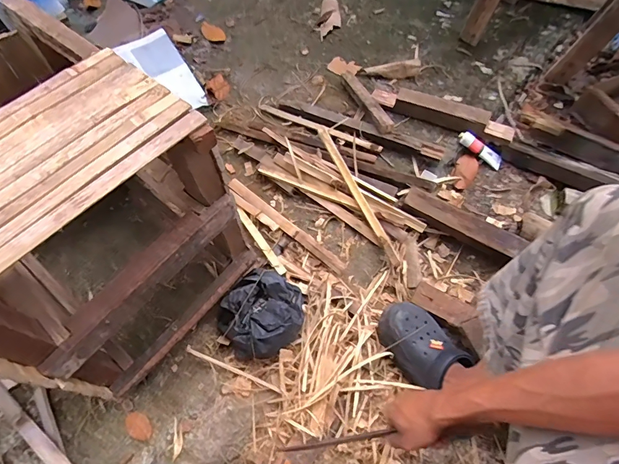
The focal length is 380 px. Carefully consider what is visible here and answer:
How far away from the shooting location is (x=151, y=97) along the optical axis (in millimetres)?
502

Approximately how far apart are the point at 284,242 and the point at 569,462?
64.4 cm

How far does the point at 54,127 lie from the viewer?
0.479 m

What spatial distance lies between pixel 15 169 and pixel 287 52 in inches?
39.58

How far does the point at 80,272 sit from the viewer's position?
881 millimetres

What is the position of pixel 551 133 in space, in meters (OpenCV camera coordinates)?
(0.633, -0.259, 1.007)

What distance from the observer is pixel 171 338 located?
29.04 inches

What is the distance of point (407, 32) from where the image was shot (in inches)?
51.34

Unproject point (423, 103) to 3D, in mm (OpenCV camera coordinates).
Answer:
(317, -359, 1071)

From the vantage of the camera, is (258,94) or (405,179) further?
(258,94)

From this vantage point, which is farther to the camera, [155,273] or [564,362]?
[155,273]

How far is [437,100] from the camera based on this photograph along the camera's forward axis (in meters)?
1.071

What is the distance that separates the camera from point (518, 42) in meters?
1.275

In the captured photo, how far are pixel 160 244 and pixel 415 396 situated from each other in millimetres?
438

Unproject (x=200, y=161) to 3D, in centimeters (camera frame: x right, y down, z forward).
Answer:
(-15.9, -10.3, 55.8)

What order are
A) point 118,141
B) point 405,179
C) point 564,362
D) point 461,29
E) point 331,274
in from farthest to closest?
1. point 461,29
2. point 405,179
3. point 331,274
4. point 118,141
5. point 564,362

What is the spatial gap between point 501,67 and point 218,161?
1.064 metres

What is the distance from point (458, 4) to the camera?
1379 millimetres

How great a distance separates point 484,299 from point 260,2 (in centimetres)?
127.7

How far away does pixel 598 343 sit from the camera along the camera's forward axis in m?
0.433

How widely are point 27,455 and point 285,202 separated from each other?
0.724m

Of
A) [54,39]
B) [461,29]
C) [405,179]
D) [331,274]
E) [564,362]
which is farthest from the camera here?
[461,29]

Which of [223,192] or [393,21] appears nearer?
[223,192]
